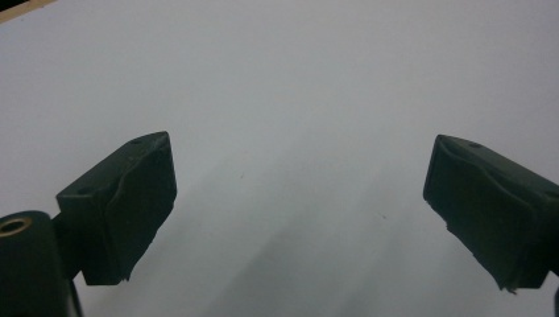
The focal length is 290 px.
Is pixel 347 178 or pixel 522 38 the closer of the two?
pixel 347 178

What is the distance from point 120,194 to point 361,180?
4.49 inches

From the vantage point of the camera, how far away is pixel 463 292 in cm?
11.6

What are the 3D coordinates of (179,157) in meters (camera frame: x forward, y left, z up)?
(0.167, 0.058, 0.001)

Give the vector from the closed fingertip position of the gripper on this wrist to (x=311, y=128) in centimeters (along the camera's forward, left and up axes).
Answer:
(6.1, -0.9, 2.0)

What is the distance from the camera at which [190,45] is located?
0.24 meters

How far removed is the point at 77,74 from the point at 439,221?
0.27 m

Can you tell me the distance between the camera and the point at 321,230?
0.13 meters

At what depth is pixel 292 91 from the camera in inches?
7.64

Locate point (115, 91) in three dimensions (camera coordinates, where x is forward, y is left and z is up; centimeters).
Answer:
(21.0, 12.1, 4.9)

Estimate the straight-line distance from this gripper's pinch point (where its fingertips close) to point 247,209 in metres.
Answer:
0.05

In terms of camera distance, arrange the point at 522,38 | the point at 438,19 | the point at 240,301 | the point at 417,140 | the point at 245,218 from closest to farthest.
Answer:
1. the point at 240,301
2. the point at 245,218
3. the point at 417,140
4. the point at 522,38
5. the point at 438,19

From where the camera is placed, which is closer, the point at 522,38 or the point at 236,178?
the point at 236,178

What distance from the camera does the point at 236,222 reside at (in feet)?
0.46

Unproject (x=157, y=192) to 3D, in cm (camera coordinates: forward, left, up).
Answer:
(8.4, 3.6, -1.0)

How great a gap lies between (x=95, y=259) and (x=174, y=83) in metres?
0.17

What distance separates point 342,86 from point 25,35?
309mm

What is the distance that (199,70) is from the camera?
21.7 cm

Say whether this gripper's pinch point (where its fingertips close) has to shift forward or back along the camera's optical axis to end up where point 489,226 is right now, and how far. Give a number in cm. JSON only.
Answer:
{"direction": "back", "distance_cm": 3.9}

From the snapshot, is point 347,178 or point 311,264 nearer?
point 311,264

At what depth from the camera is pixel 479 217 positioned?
0.07 m

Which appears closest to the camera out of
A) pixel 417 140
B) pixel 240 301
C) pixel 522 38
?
pixel 240 301

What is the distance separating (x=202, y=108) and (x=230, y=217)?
8.4 cm

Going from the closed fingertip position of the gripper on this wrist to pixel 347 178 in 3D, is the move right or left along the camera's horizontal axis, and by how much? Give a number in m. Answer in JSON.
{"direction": "right", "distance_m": 0.026}

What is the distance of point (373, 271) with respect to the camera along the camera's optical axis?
122 mm

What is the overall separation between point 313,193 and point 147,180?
87mm

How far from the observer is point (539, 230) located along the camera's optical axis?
0.06 m
